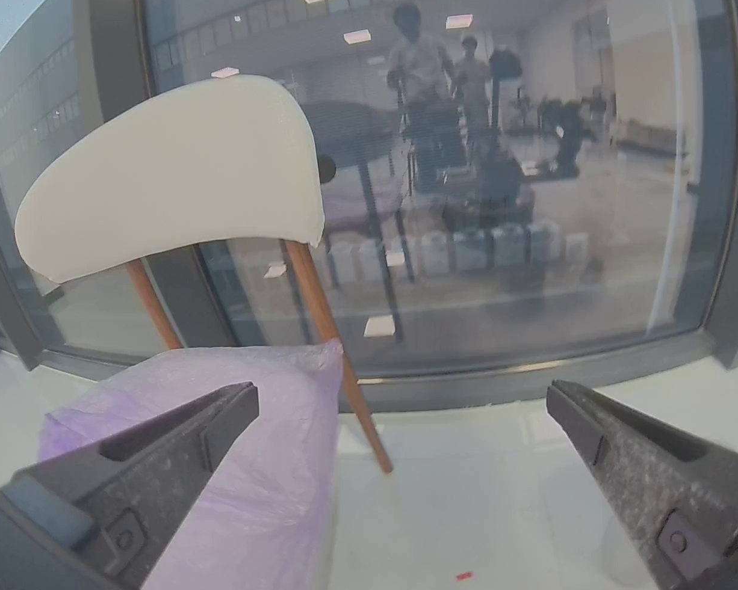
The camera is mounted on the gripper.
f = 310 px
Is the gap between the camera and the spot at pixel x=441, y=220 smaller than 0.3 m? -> no
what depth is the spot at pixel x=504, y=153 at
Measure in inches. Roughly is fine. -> Close to 22 in.
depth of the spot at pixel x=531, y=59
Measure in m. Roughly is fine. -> Roughly 0.44 m from the viewpoint.
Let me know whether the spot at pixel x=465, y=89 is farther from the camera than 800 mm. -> no
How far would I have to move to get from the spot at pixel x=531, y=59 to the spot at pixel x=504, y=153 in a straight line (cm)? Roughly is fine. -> Just about 20 cm.
